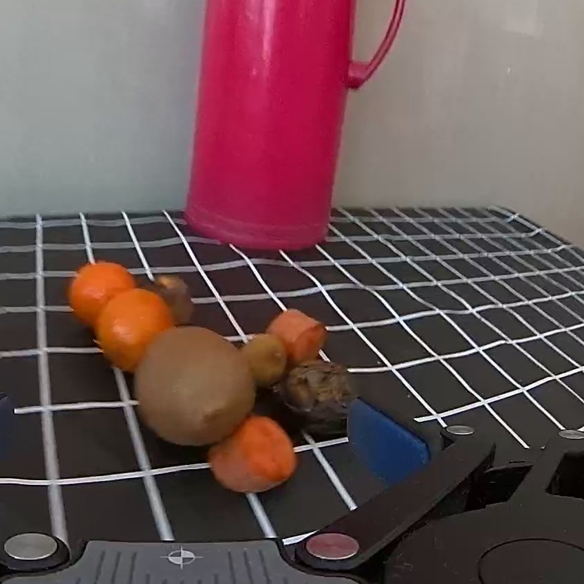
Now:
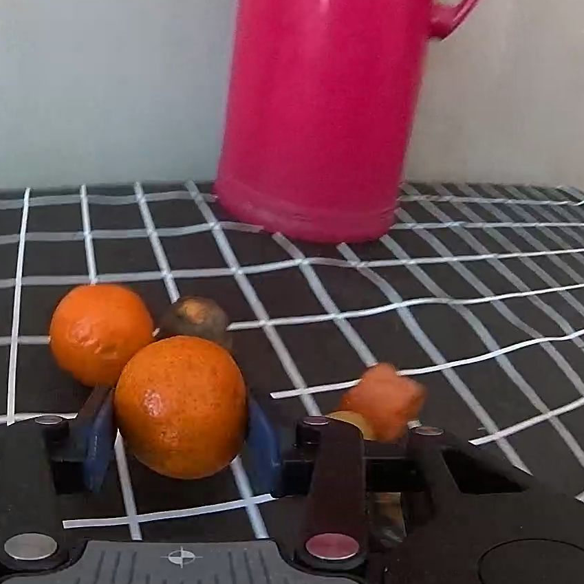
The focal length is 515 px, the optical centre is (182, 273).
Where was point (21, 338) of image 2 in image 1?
[47, 307]
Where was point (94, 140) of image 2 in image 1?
[89, 178]
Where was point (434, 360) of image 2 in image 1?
[346, 322]
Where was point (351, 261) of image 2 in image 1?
[289, 261]
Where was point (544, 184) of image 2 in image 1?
[475, 205]
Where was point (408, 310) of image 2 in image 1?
[327, 292]
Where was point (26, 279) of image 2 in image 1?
[46, 273]
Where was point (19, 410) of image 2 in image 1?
[50, 348]
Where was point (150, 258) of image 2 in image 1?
[137, 260]
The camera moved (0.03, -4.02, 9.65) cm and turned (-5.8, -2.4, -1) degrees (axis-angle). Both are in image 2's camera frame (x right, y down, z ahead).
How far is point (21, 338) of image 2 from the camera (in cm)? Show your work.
Same point in image 1: (47, 307)
Lens distortion: too large to triangulate
Depth by eye ≈ 22.1 cm
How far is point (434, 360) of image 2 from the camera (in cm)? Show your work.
Same point in image 1: (346, 322)
Lens distortion: too large to triangulate
Depth by eye ≈ 22.6 cm
